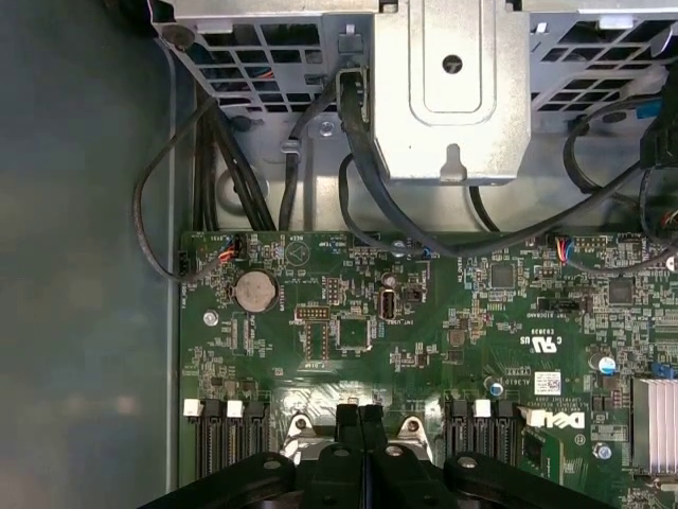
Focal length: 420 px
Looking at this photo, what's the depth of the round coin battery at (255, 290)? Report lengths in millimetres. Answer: Approx. 206 mm
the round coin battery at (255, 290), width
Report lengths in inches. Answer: Approx. 0.9 in
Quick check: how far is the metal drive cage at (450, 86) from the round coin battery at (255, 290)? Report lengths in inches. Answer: Approx. 5.0 in
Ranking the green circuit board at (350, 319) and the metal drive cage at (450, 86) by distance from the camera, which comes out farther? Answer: The green circuit board
